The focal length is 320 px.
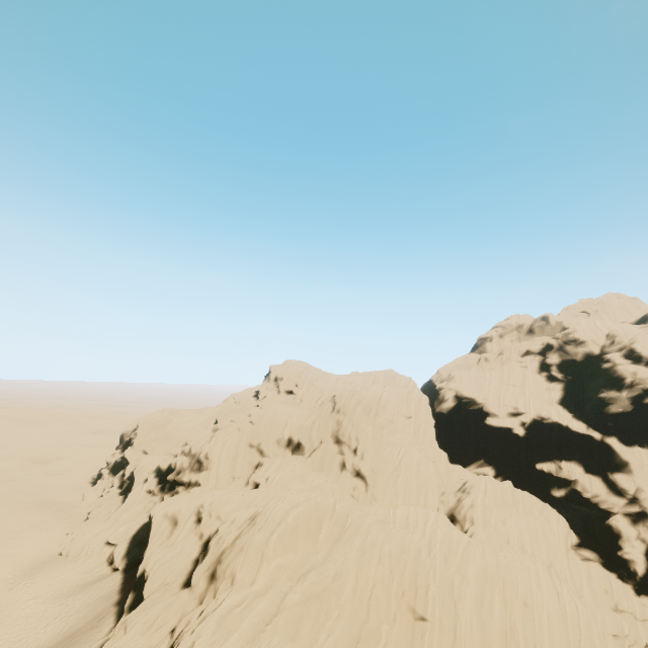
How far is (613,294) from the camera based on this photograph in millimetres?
68438

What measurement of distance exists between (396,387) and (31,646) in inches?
1957

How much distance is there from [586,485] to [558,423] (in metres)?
7.79

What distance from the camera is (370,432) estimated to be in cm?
4394

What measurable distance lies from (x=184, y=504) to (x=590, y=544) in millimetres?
46871

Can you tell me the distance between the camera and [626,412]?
4122 cm

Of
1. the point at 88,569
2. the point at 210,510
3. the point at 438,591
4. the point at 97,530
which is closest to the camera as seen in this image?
the point at 438,591

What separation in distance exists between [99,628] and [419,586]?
1016 inches

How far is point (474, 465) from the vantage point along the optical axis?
2013 inches

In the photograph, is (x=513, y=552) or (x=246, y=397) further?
(x=246, y=397)

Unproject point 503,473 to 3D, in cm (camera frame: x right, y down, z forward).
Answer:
(2669, 2218, 4812)

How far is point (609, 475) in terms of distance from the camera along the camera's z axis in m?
40.1

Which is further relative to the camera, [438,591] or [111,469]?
[111,469]

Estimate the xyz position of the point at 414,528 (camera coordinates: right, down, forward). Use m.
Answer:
(8.66, 19.50, 30.97)

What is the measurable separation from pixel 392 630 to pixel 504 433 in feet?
116

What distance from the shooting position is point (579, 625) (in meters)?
27.7

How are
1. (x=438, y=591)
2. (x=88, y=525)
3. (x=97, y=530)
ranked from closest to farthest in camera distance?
(x=438, y=591), (x=97, y=530), (x=88, y=525)

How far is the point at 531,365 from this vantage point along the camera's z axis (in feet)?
177

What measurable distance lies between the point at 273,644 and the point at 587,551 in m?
39.9

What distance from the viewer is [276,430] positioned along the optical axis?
42.6m

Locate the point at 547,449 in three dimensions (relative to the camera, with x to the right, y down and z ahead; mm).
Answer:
(31740, 17777, 46062)

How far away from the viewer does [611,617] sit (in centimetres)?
3158

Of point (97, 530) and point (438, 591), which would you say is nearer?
point (438, 591)
